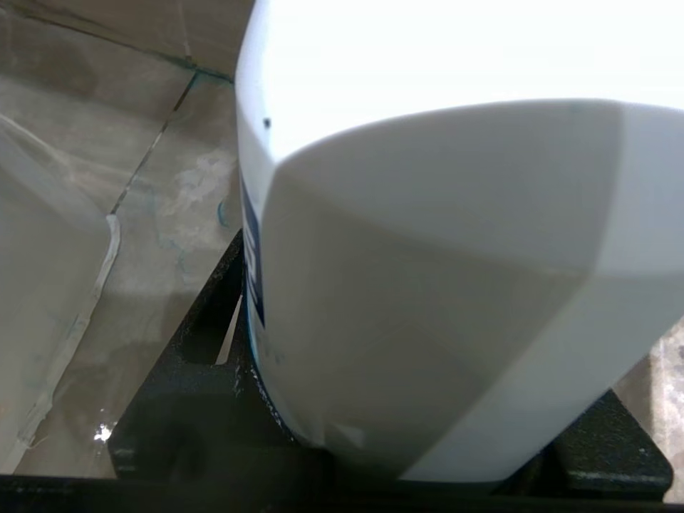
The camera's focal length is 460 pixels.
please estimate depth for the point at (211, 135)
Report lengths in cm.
Its depth is about 32.4 centimeters.
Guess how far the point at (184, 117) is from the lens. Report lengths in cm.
Looks like 32.7 centimeters.
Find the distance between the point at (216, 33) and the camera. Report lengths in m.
I'd say 0.319 meters.
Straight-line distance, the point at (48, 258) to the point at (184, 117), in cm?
Best guess: 15.0 centimeters.
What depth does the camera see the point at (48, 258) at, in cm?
I'd say 22.3 centimeters.
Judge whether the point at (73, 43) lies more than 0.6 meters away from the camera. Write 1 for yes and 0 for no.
0
